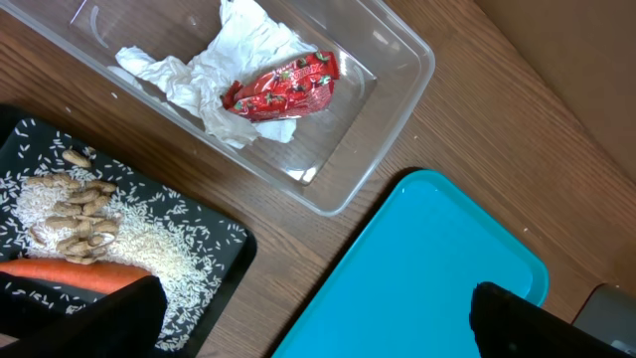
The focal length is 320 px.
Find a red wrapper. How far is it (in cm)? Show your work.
Position in the image: (290, 92)
Edges: (233, 112), (338, 74)
Size in the image = sqrt((338 - 233)^2 + (112 - 74)^2) = 112 px
Physical size ≈ 11.1 cm
Distance from the camera = focal length * physical size / size in the image = 320 * 11.1 / 112 = 31.7 cm
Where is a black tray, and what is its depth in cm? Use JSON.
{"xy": [235, 248], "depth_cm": 36.7}
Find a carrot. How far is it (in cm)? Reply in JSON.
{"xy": [102, 277], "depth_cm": 31.7}
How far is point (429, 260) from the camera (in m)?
0.43
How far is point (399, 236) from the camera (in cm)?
41.8
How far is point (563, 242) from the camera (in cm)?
49.2
